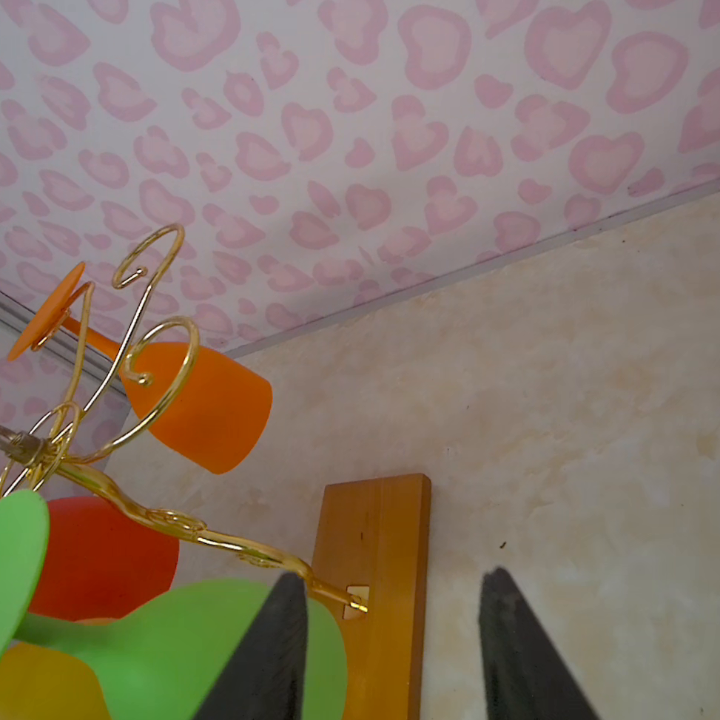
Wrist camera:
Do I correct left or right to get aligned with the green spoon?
left
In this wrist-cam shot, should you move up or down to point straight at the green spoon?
down
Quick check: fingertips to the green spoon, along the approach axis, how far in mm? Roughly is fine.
59 mm
